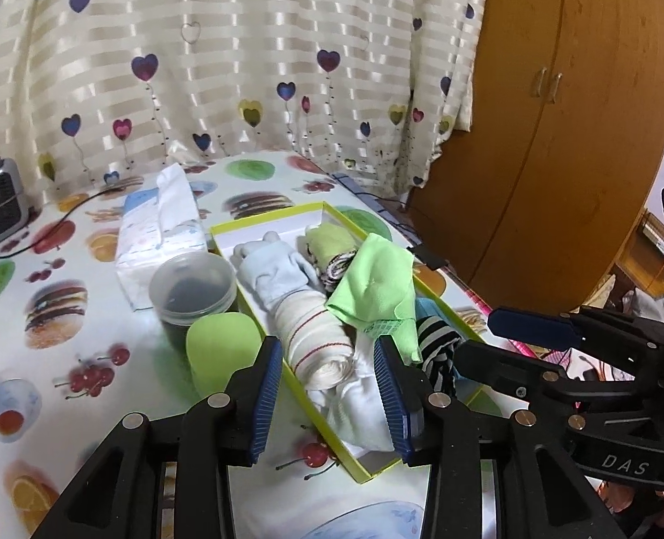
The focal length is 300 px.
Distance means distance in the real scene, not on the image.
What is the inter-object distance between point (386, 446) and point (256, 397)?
0.12m

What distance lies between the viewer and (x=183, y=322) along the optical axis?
0.18m

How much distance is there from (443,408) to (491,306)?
1072mm

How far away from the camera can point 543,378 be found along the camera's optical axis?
3.38 inches

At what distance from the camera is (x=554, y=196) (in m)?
0.67

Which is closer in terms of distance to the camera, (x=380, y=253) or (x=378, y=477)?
(x=378, y=477)

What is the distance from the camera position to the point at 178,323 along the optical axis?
180 millimetres

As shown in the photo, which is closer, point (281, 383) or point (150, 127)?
point (281, 383)

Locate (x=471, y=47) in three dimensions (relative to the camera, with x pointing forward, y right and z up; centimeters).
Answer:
(66.1, 44.9, 70.6)

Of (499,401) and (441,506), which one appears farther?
(499,401)

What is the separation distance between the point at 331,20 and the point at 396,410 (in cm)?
82.2

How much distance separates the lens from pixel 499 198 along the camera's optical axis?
0.84 meters

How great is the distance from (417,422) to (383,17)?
0.91 metres

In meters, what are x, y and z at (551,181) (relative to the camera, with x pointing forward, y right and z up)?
(0.664, 0.648, 0.257)

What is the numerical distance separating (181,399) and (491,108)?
1.04 m

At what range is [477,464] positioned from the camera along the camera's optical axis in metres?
0.05

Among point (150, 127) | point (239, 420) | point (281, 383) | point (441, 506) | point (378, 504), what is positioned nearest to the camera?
point (441, 506)

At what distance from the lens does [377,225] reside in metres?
0.41

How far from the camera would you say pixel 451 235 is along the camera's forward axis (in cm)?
104.8

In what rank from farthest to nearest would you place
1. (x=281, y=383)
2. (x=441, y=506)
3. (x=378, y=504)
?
1. (x=281, y=383)
2. (x=378, y=504)
3. (x=441, y=506)

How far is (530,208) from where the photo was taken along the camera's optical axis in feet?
2.47

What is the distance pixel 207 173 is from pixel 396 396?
0.50 m

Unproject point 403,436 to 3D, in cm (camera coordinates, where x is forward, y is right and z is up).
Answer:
(7.0, 2.0, -4.6)
